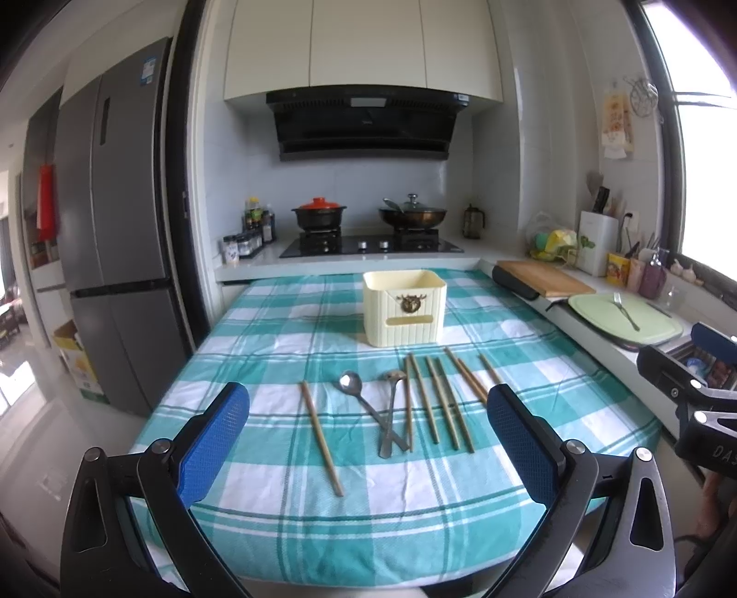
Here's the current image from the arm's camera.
- the cream utensil box at (403, 301)_width: 6 in
- farther item, the spoon at (349, 382) vs the teal-and-white checked cloth: the spoon
- range the teal-and-white checked cloth at (433, 514) to the spoon at (349, 382): 10 in
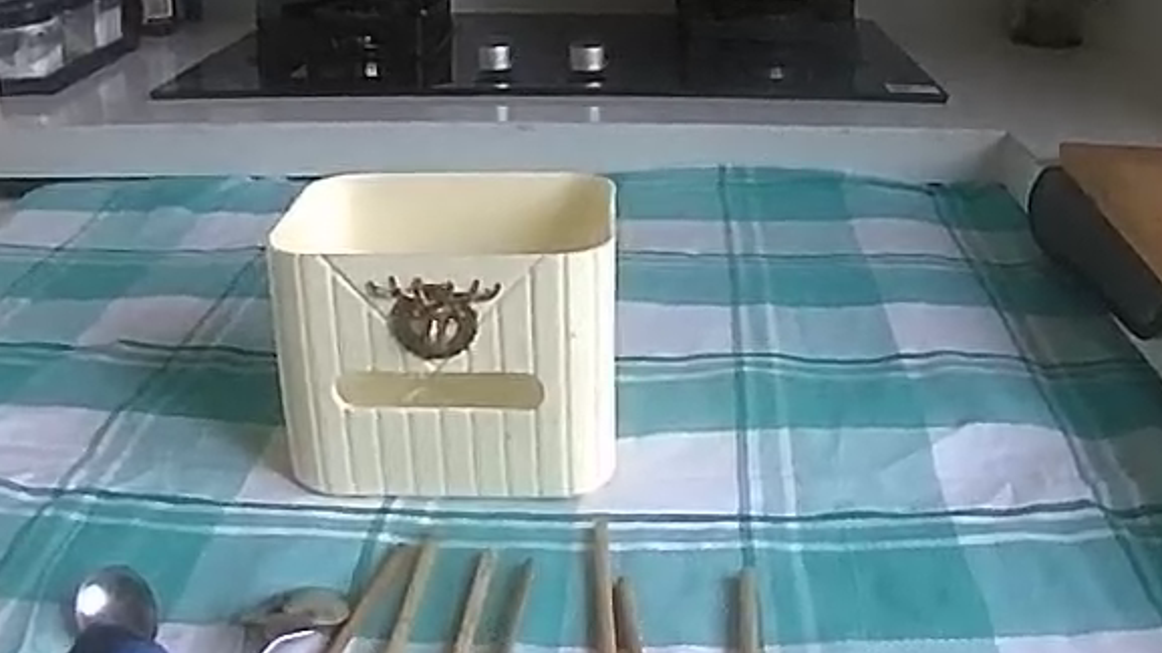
- farther item, the cream utensil box at (442, 313) vs the stove at (319, 41): the stove
- range the stove at (319, 41) to the cream utensil box at (442, 313): 31 in
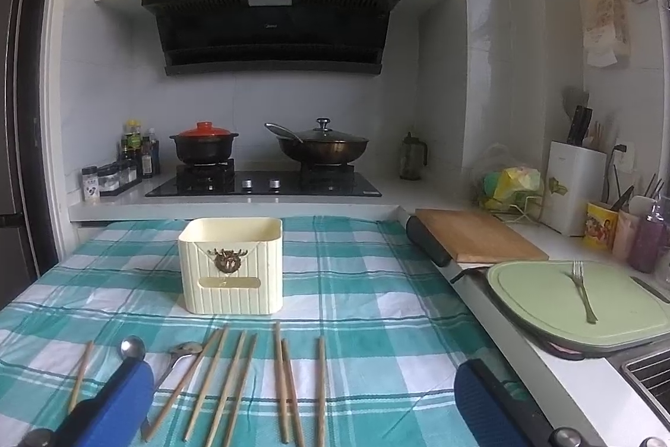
- farther item, the cream utensil box at (574, 173) vs the stove at (194, 179): the stove
- range the stove at (194, 179) to the fork at (577, 276): 46 in
